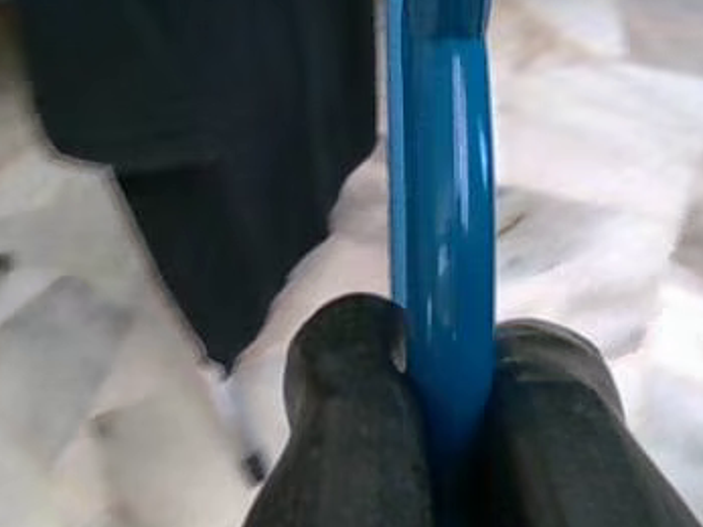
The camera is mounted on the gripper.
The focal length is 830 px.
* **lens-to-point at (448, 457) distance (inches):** 3.0
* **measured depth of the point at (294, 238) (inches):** 34.0
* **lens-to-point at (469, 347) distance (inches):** 3.0
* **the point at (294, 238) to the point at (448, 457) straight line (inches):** 31.2
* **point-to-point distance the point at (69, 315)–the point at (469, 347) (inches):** 41.3
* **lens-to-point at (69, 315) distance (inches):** 41.5
